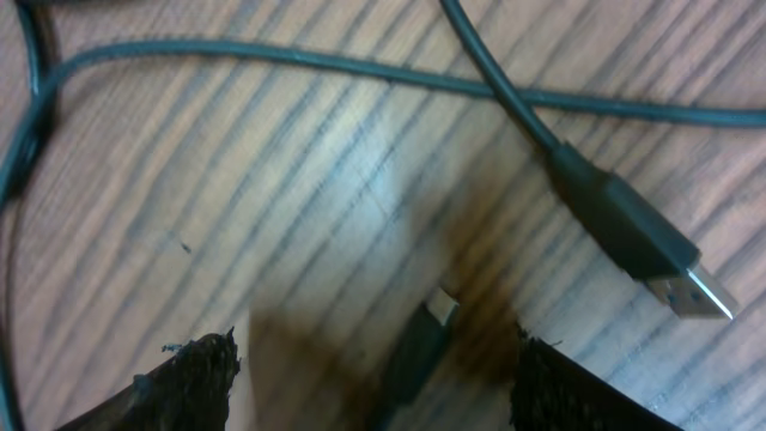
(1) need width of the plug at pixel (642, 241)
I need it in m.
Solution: 0.015 m.
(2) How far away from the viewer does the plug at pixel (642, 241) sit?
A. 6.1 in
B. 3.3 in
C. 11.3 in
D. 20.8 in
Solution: B
